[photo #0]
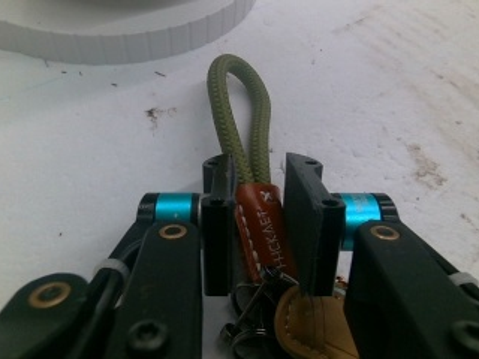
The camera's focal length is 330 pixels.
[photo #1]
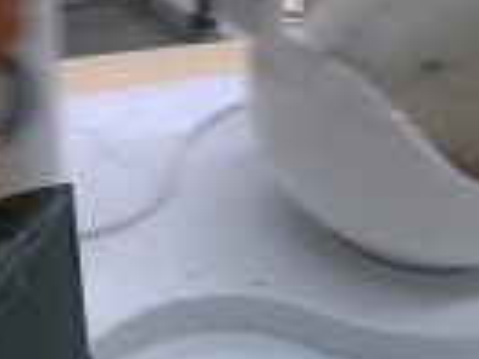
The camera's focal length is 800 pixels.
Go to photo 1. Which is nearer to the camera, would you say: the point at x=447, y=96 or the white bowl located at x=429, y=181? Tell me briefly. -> Closer: the white bowl located at x=429, y=181
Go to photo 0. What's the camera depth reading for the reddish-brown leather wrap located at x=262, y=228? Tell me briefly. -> Roughly 9.5 centimetres from the viewpoint.
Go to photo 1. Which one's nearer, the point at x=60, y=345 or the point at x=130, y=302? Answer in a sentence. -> The point at x=60, y=345 is the nearer one.
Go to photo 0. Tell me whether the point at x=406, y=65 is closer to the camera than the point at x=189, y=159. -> no
